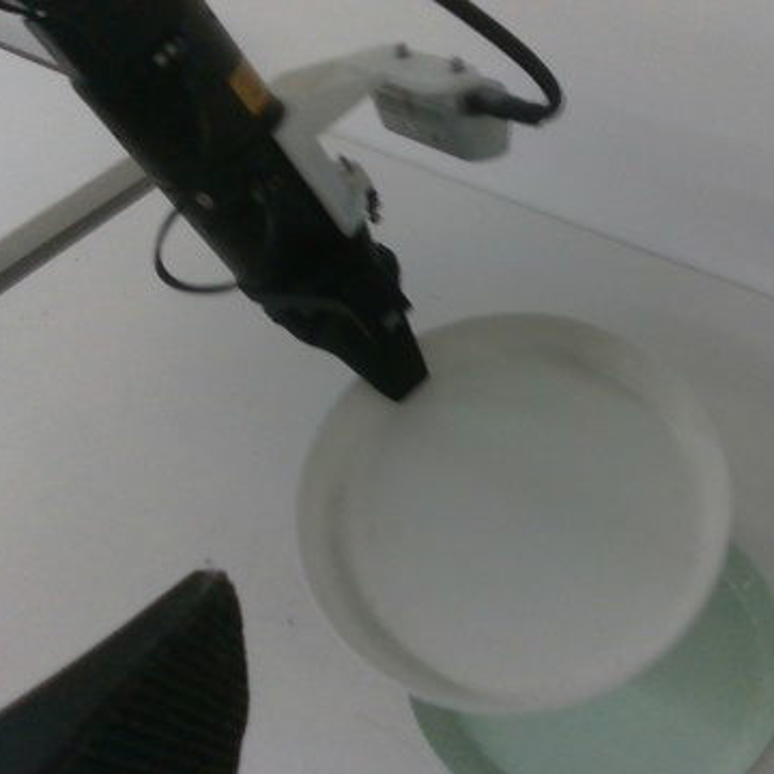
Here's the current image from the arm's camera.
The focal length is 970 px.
Does the black forearm near (x=248, y=93) lie closer than 20 cm to the tips of the claw?

No.

